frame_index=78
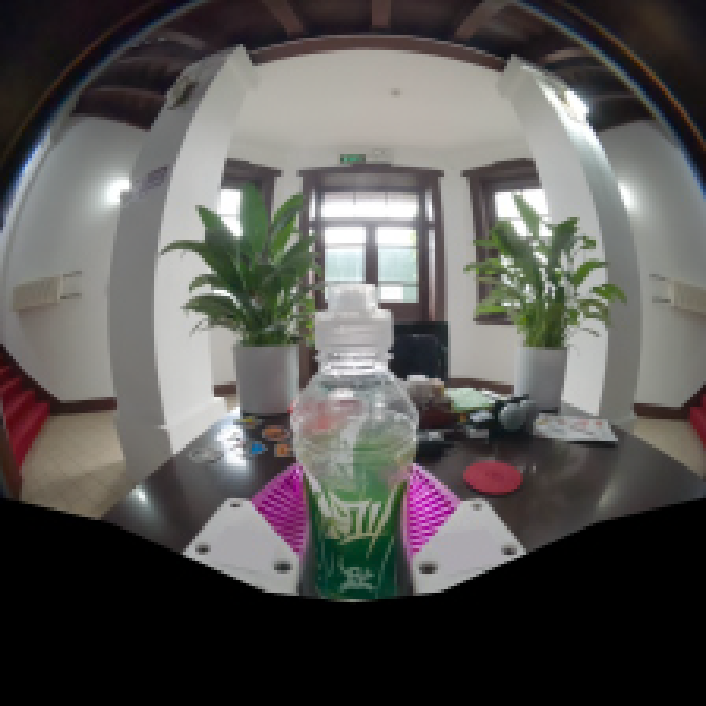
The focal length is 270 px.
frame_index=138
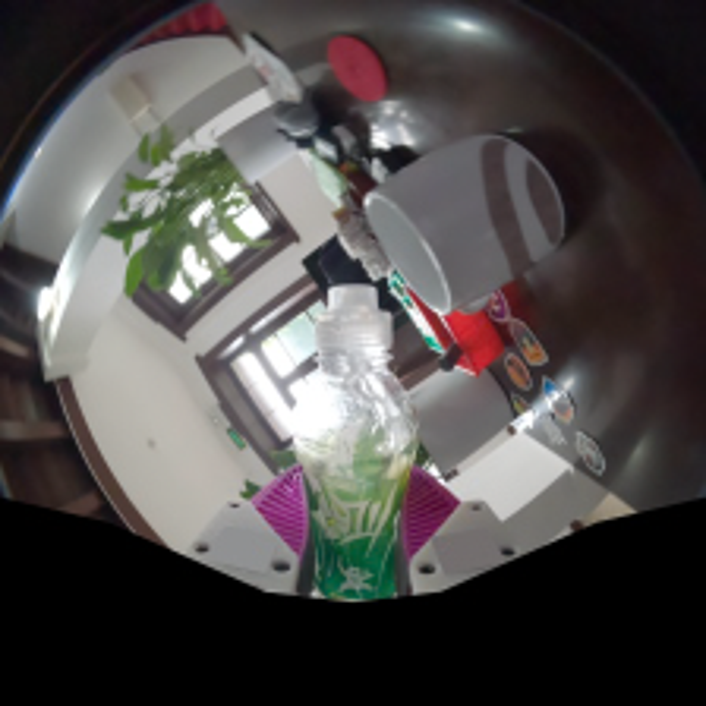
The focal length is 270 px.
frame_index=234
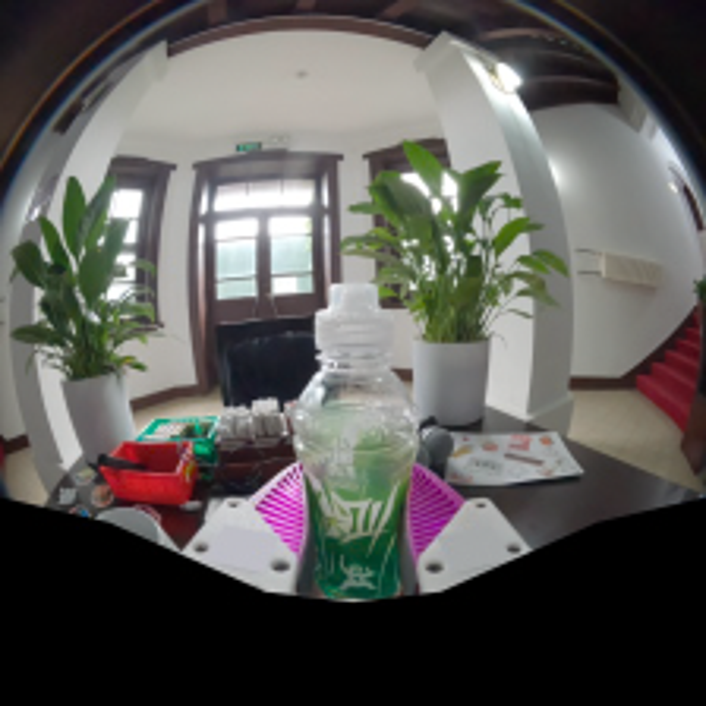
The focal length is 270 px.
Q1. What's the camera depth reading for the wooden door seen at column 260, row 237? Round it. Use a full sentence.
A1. The wooden door seen at column 260, row 237 sits 3.2 m from the camera.

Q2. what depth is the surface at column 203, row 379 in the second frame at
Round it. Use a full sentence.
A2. The surface at column 203, row 379 in the second frame is at a depth of 3.4 m.

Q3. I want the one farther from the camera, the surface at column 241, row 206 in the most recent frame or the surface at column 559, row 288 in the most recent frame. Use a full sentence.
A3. Comparing the surface at column 559, row 288 in the most recent frame and the surface at column 241, row 206 in the most recent frame, the more distant object is the surface at column 241, row 206 in the most recent frame.

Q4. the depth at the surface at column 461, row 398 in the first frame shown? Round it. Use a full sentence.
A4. The range from the camera to the surface at column 461, row 398 in the first frame shown is 0.6 m.

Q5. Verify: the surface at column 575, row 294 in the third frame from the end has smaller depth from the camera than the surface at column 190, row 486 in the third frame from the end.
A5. nope

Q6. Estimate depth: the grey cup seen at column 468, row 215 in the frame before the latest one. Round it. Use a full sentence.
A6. The distance from the camera to the grey cup seen at column 468, row 215 in the frame before the latest one is 0.1 m.

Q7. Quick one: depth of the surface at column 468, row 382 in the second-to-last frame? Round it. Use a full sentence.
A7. From the lens, the surface at column 468, row 382 in the second-to-last frame is about 0.4 m away.

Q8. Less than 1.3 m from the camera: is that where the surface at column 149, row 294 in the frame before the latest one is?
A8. nope

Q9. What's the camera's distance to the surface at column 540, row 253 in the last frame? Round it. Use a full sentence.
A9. Relative to the camera, the surface at column 540, row 253 in the last frame sits at a depth of 0.5 m.

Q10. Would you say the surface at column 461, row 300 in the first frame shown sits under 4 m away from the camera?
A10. yep

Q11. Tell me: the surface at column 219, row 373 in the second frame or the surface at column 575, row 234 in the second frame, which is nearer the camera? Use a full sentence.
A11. When the surface at column 219, row 373 in the second frame and the surface at column 575, row 234 in the second frame are compared by distance to the camera, the closer is the surface at column 575, row 234 in the second frame.

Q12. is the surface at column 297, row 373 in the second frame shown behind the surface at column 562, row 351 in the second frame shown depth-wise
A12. yep

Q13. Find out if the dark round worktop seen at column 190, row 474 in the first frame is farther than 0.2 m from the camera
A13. yep

